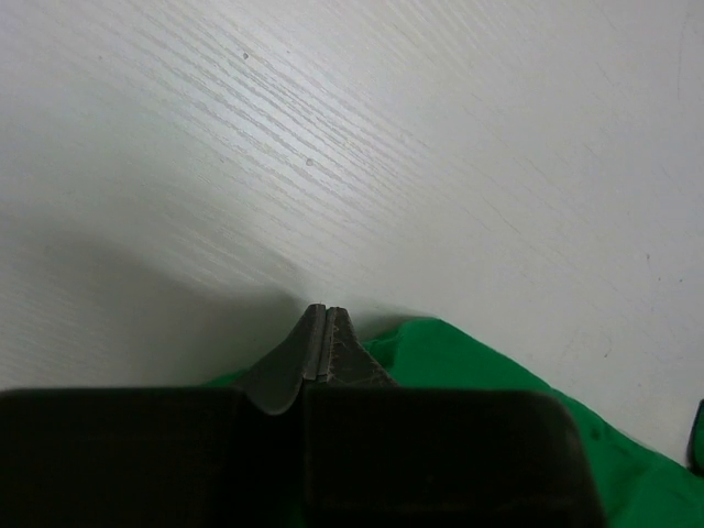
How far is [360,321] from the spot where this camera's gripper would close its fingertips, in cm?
3.8

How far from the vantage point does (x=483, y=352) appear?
0.686ft

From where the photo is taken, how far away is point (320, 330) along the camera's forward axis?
117 mm

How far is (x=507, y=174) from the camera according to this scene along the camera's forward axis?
19.4 centimetres

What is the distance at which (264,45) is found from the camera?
14.7 centimetres

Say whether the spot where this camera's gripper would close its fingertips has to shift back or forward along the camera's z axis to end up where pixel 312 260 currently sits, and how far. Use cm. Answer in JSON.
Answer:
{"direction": "forward", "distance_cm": 2.1}

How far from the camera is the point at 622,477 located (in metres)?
0.271

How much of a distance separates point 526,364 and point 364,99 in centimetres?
15.8

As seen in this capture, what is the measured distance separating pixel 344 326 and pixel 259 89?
0.089 m

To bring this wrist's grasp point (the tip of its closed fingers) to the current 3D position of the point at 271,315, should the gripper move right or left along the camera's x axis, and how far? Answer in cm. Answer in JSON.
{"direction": "left", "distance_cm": 2.3}

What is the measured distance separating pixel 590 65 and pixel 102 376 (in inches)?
9.58

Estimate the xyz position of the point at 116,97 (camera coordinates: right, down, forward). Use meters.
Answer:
(-0.072, -0.054, 0.135)

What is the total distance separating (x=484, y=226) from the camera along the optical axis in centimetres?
19.6

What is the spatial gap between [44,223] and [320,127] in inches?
3.86

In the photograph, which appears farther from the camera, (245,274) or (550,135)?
(550,135)

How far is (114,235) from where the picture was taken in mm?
144

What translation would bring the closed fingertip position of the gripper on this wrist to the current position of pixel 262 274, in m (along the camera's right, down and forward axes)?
(-0.026, -0.014, 0.016)

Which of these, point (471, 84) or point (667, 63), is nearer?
point (471, 84)

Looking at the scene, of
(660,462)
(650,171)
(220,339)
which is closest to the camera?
(220,339)

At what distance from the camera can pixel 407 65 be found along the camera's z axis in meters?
0.167

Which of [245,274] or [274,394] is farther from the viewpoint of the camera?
[245,274]

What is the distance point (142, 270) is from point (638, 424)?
30.5 centimetres

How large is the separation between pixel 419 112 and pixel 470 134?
26 millimetres

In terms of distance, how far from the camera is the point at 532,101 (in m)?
0.190

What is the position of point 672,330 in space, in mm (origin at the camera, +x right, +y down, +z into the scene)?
(204, 39, 265)

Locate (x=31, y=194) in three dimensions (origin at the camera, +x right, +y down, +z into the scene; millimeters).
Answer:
(-97, -23, 133)

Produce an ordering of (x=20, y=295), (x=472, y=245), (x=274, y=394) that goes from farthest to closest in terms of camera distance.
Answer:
(x=472, y=245)
(x=20, y=295)
(x=274, y=394)
